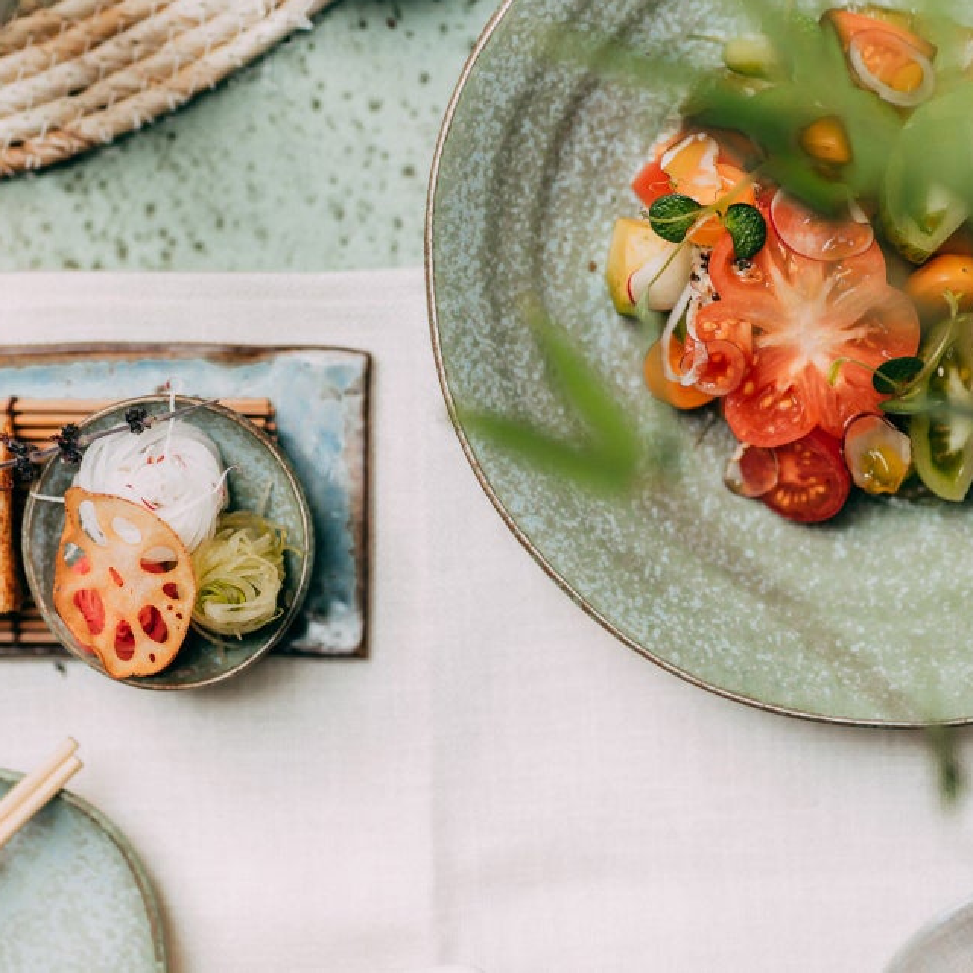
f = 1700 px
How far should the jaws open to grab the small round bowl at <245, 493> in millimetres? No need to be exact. approx. 94 millimetres
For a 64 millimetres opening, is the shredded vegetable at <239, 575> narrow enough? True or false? true
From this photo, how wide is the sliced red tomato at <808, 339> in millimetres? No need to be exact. approx. 66 millimetres
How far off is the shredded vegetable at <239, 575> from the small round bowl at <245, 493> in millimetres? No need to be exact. approx. 35 millimetres
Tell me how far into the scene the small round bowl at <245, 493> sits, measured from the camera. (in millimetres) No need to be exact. approx. 559 millimetres
